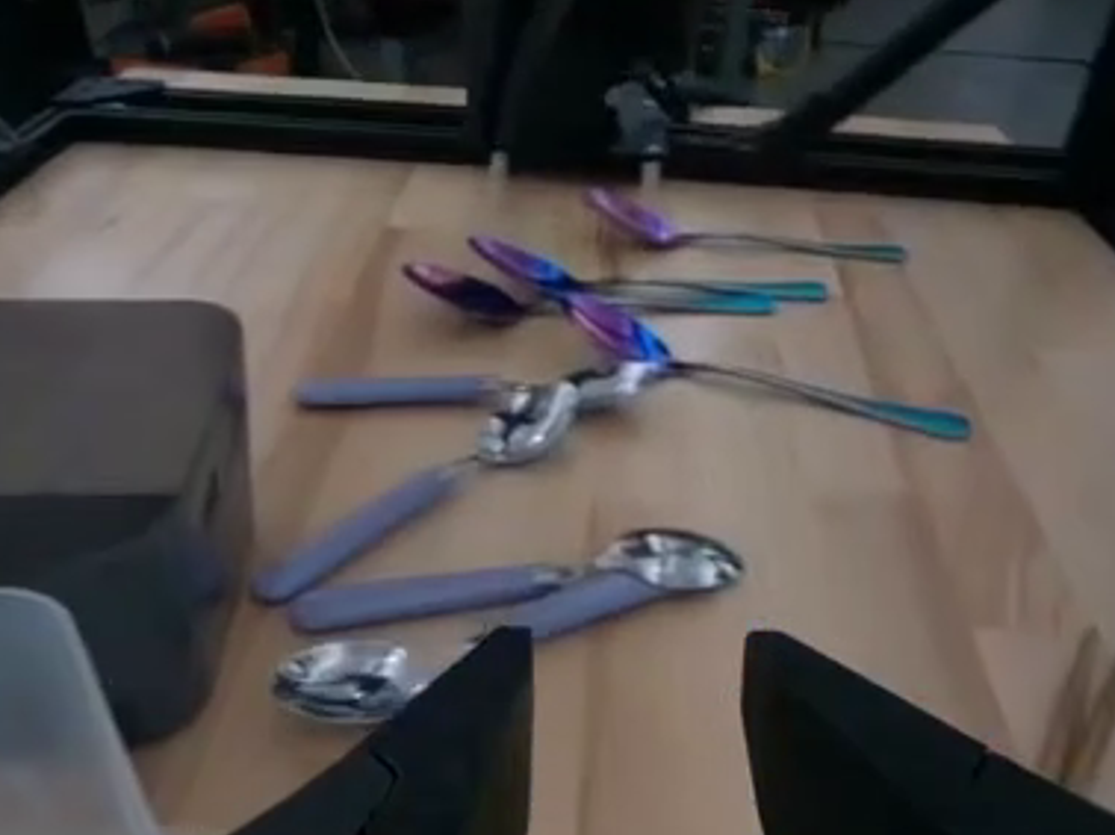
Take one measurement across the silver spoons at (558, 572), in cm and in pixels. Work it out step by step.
Real size: about 15.9 cm
Edges: (297, 601), (728, 554)
Size in the image = sqrt((728 - 297)^2 + (601 - 554)^2) = 434 px
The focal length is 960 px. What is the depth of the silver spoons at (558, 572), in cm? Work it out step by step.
Distance = focal length * real size / size in the image = 960 * 15.9 / 434 = 35.2 cm
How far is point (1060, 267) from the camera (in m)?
0.60
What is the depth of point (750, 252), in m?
0.59
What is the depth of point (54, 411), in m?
0.36
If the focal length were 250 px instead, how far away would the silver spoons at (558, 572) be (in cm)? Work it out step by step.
Distance = focal length * real size / size in the image = 250 * 15.9 / 434 = 9.2 cm
